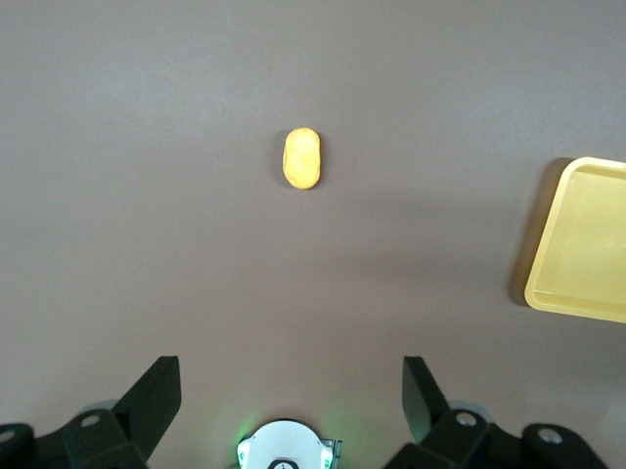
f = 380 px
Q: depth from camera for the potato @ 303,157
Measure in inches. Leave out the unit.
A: 22.1
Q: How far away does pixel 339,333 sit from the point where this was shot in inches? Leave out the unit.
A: 27.1
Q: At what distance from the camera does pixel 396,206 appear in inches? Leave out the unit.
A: 24.9
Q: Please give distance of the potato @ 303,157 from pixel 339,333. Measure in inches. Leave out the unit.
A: 12.8
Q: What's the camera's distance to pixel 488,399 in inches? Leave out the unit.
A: 28.1
